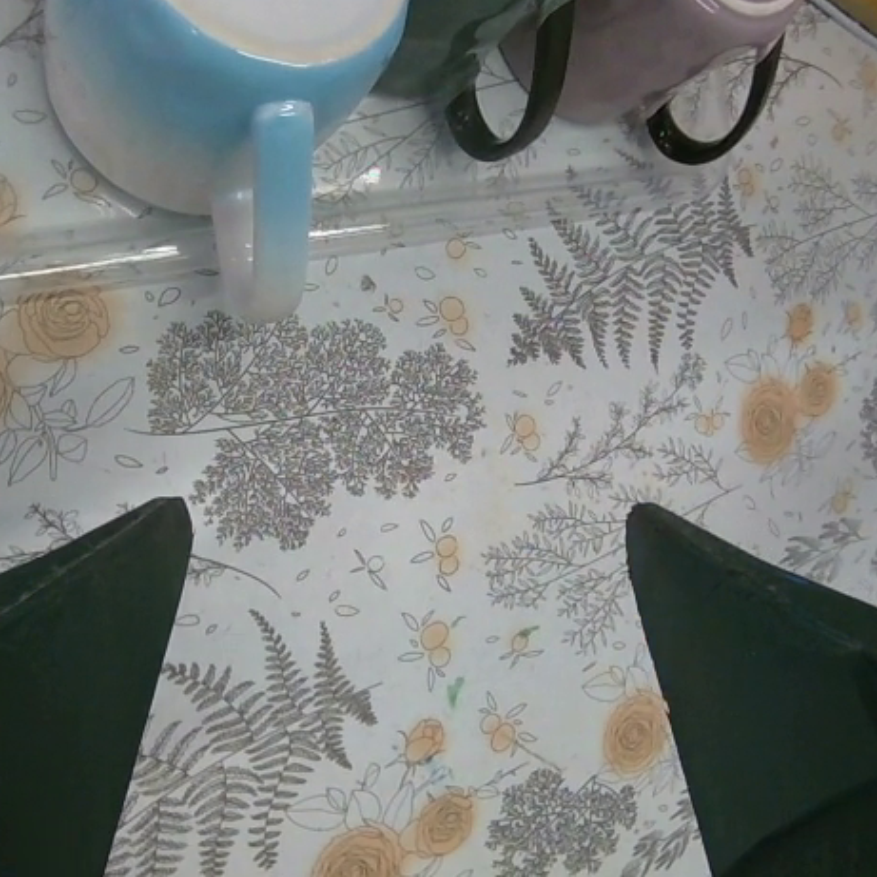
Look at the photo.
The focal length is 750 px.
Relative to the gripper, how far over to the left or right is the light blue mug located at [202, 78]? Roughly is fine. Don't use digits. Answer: left: two inches
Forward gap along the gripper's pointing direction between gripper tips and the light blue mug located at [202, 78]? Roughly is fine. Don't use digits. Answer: three inches
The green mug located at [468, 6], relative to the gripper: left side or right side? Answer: right
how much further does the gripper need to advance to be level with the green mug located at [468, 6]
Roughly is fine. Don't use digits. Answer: six inches
